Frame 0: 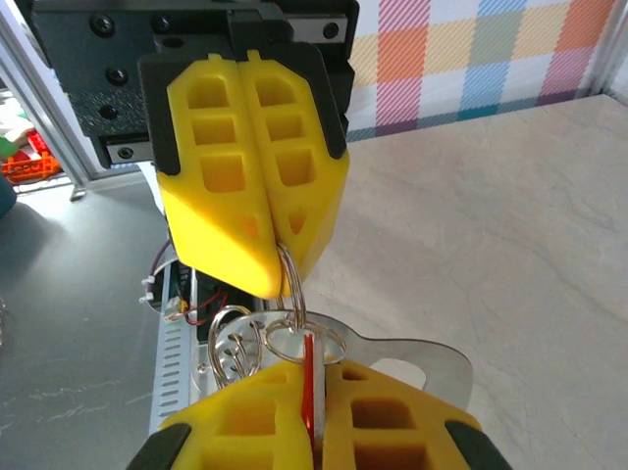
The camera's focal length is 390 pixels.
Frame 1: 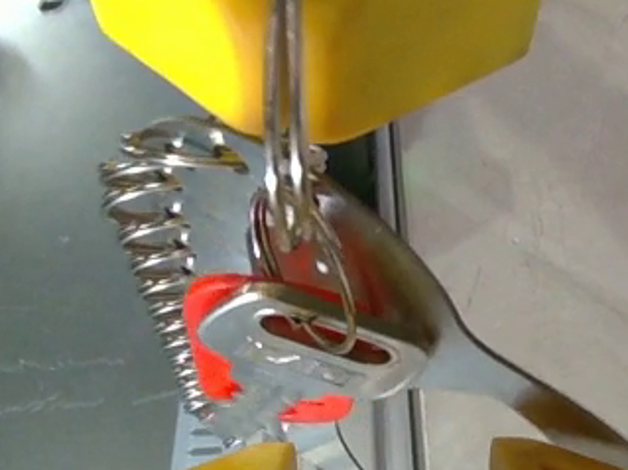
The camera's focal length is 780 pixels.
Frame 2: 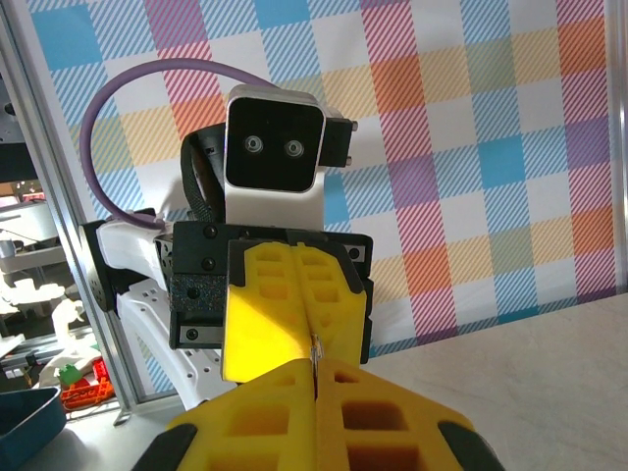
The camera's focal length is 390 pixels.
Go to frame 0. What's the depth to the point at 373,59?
669 millimetres.
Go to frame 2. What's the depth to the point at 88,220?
666 millimetres.
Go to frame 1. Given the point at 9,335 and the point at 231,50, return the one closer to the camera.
The point at 231,50.
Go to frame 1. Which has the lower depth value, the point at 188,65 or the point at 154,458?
The point at 188,65.
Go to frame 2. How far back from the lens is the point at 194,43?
630 millimetres.
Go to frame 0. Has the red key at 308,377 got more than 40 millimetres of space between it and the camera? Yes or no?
Yes.
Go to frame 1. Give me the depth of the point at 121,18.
78 millimetres.
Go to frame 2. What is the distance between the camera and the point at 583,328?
652 millimetres.
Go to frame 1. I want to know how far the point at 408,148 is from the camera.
534 millimetres.
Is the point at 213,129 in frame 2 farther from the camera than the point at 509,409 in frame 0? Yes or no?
No.
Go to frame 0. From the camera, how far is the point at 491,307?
444 millimetres.
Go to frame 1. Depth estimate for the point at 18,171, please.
586 millimetres.
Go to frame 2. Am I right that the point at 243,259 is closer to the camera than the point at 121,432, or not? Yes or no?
Yes.
